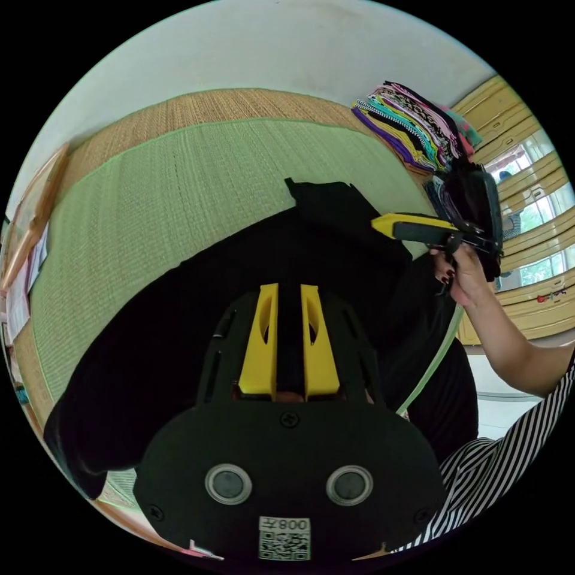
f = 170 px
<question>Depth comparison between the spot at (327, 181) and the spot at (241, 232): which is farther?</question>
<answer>The spot at (327, 181)</answer>
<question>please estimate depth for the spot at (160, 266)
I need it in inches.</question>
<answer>Roughly 7.4 inches</answer>
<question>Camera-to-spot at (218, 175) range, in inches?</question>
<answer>Roughly 9.2 inches</answer>
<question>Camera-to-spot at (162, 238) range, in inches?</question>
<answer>Roughly 7.6 inches</answer>
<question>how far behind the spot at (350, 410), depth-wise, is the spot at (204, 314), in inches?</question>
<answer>Roughly 5.7 inches</answer>
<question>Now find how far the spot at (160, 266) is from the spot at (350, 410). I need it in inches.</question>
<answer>Roughly 10.1 inches</answer>
